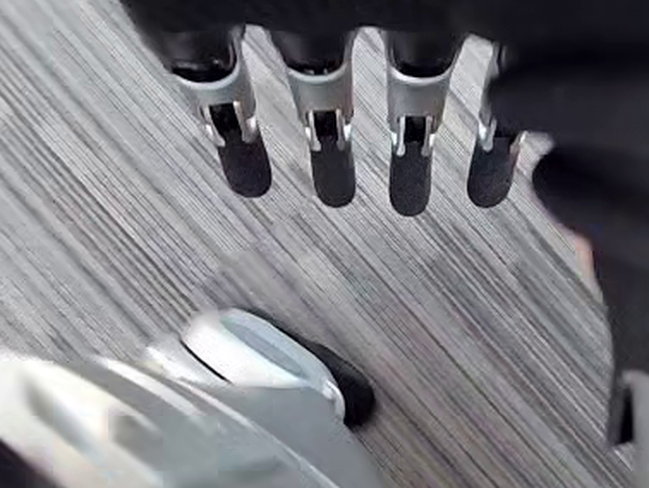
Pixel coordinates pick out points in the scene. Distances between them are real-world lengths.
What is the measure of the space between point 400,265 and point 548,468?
0.985ft

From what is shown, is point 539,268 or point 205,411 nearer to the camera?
point 205,411

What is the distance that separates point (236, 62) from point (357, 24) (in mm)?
61

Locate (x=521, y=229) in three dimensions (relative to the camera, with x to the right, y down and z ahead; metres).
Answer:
(0.247, -0.020, 0.632)

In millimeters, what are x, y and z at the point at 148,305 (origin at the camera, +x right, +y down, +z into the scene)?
(-188, 68, 595)

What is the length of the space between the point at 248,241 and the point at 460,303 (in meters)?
0.260

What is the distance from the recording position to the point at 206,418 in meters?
0.204

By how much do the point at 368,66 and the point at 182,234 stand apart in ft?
1.004

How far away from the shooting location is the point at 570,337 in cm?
60.4

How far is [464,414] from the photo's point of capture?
1.898 ft

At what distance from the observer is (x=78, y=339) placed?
58.4cm

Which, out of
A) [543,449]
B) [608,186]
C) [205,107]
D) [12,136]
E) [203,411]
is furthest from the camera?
[12,136]

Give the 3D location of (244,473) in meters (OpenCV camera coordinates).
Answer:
(-0.028, 0.081, 0.184)

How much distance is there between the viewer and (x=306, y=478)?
215mm

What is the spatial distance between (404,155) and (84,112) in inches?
21.67

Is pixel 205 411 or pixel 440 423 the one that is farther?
pixel 440 423

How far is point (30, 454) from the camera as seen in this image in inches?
5.60

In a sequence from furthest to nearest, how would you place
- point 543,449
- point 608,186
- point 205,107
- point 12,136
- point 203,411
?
point 12,136 → point 543,449 → point 203,411 → point 205,107 → point 608,186

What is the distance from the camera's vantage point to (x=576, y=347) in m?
0.601

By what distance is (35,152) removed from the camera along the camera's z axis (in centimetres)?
62.7

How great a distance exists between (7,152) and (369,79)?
0.411 m

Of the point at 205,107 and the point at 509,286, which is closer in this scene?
the point at 205,107

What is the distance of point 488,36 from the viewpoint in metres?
0.057
